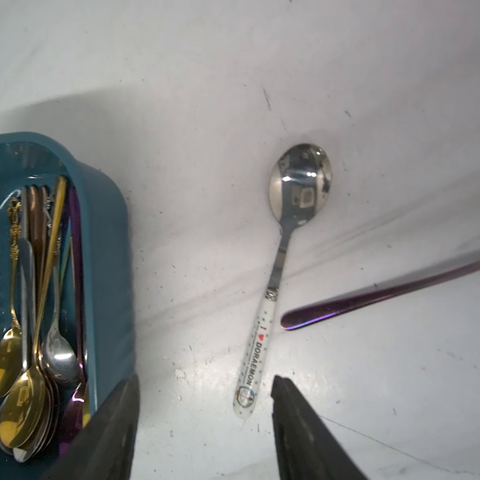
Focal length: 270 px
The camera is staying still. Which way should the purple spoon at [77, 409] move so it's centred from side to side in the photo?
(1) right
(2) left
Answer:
(1) right
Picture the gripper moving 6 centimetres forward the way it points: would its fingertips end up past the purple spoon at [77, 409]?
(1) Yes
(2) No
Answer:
(2) No
